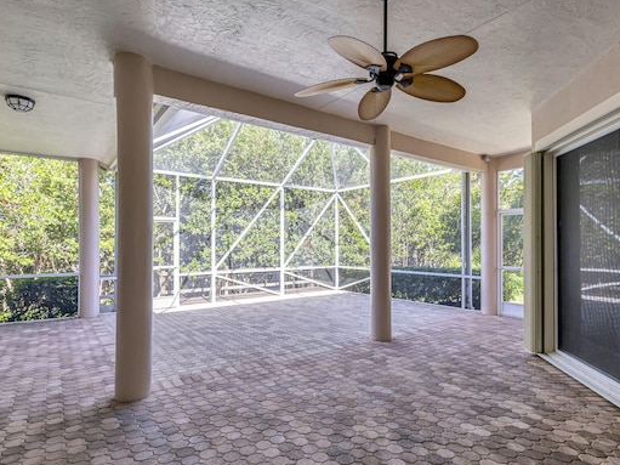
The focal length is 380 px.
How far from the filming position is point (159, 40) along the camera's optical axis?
291cm

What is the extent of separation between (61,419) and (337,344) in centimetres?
299

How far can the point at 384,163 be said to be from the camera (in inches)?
199

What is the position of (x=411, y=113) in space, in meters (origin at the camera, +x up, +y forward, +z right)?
(1.43, 4.56, 1.23)

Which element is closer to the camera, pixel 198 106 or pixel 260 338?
pixel 198 106

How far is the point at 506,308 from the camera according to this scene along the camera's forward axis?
21.8 feet

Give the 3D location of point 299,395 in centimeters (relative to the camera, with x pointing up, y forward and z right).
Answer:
(-139, 323, -9)

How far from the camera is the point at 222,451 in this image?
2378mm

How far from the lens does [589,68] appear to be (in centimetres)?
317

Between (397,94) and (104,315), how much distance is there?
6.16 meters

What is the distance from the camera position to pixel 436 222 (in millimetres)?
8420

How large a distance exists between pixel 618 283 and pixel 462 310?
419 centimetres

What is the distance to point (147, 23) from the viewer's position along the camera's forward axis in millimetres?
2674

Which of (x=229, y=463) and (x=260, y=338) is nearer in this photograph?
(x=229, y=463)

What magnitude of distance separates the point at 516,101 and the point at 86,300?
712 cm

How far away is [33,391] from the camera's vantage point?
3.34 meters

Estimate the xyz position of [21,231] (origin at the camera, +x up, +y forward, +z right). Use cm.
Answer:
(2, 722, -538)

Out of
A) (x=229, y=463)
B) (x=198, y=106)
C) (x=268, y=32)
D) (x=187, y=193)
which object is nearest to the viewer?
(x=229, y=463)

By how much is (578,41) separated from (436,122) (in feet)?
6.81

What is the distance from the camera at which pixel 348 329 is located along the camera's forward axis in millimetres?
5666

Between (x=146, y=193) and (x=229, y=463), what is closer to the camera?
(x=229, y=463)

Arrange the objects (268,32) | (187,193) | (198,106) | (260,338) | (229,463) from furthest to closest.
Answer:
(187,193)
(260,338)
(198,106)
(268,32)
(229,463)

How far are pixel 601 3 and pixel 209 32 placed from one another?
2571 millimetres
